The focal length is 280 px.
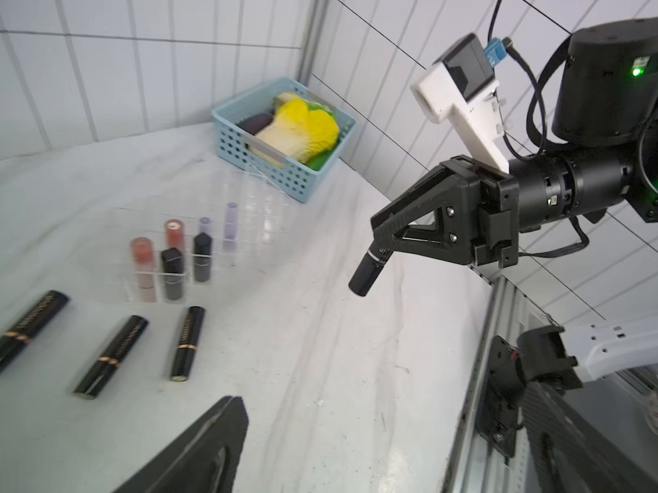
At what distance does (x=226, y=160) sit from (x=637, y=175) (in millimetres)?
581

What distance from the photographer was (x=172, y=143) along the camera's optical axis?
545 mm

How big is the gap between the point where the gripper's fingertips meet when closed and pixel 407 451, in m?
0.344

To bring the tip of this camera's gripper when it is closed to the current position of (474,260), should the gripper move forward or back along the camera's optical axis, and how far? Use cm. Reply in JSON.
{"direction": "forward", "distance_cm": 9.8}

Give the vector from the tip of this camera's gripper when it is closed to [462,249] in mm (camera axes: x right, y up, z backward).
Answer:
(84, 49, -98)

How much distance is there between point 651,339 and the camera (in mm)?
286

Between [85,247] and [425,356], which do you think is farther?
[425,356]

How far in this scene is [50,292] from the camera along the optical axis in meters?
0.335

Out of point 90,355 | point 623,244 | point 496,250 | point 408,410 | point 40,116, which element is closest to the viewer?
point 496,250

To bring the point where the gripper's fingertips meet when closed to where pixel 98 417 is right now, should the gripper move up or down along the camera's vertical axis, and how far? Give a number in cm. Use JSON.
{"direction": "down", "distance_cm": 10.0}

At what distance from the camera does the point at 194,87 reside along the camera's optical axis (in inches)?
22.85

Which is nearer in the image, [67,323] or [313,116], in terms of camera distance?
[67,323]

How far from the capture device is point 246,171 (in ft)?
1.858

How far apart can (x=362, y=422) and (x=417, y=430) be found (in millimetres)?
84

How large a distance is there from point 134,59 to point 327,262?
42.3 centimetres

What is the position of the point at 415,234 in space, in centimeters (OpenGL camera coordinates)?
(7.0, 0.9, -21.5)

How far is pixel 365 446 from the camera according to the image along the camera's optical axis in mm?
345

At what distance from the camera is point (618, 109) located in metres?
0.143

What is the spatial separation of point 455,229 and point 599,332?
32.8 centimetres

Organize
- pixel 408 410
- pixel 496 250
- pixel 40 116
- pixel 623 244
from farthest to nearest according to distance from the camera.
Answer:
pixel 623 244 → pixel 40 116 → pixel 408 410 → pixel 496 250

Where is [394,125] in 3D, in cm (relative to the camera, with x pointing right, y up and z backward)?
(16.2, 27.6, -65.8)

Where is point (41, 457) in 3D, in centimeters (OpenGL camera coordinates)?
(-23.8, -16.6, -27.1)

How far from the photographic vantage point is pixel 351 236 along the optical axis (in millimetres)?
565

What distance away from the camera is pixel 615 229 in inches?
18.81

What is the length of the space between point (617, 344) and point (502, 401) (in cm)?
19.0

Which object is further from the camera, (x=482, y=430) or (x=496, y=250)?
(x=482, y=430)

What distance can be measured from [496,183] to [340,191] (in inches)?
19.30
